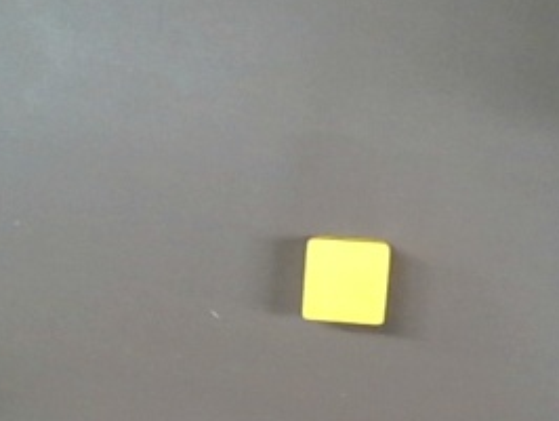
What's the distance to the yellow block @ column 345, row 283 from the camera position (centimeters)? 48.3 cm
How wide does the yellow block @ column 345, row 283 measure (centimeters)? 4.8 cm
